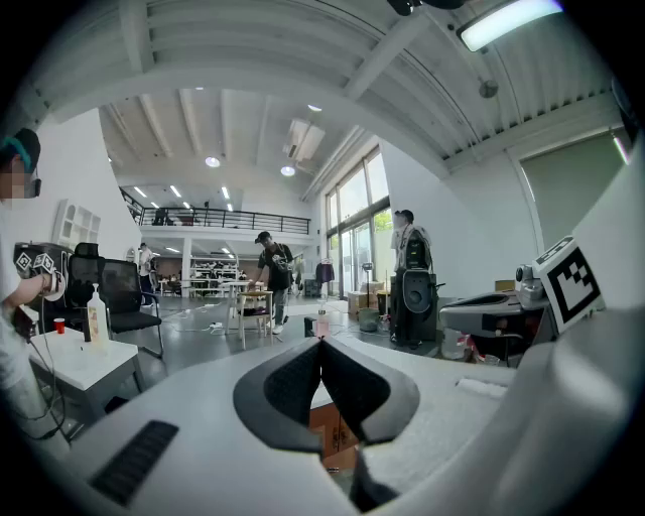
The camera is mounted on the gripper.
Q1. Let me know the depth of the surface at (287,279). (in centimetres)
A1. About 235 cm.

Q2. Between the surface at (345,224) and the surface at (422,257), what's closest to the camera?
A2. The surface at (422,257), I think.

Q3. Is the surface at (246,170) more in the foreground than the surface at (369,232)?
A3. no

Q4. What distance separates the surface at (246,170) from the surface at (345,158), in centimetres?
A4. Around 416 cm.

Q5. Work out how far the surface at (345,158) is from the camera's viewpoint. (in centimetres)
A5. 430 cm from the camera.

